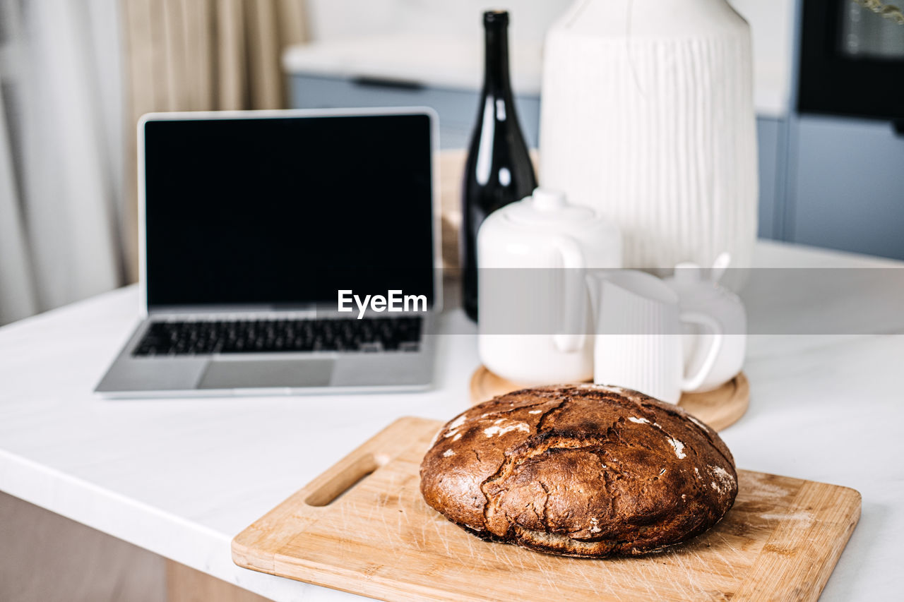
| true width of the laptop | 11.9 inches |
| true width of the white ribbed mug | 4.9 inches |
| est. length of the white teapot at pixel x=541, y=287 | 6.3 inches |
